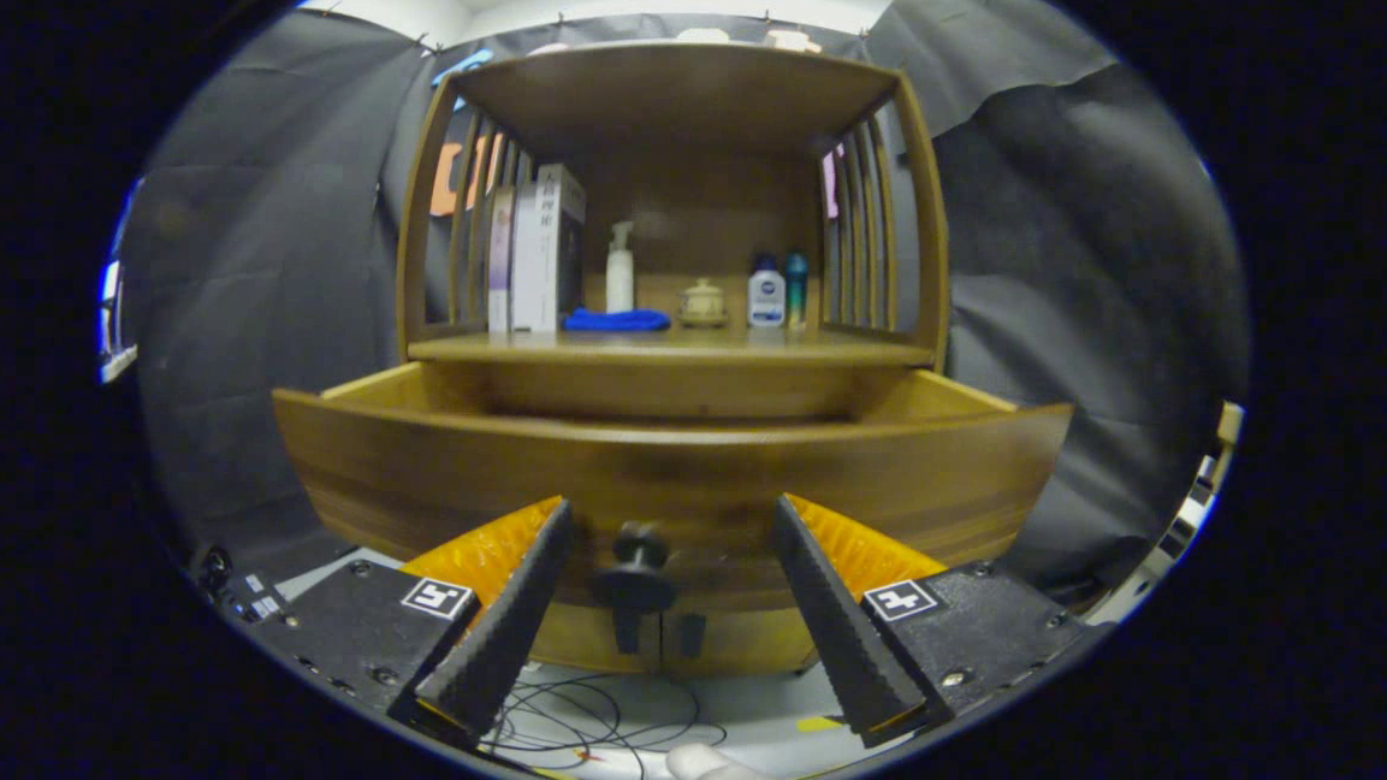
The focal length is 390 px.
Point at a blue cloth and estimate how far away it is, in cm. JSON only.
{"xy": [616, 321], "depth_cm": 53.1}
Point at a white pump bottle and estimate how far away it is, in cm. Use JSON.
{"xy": [620, 269], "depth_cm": 61.7}
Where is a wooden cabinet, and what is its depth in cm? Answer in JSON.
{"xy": [670, 214], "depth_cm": 64.8}
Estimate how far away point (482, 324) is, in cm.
51.1
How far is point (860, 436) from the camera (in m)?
0.148
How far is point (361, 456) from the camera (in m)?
0.156
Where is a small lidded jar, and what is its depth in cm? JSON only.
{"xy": [701, 302], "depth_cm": 59.6}
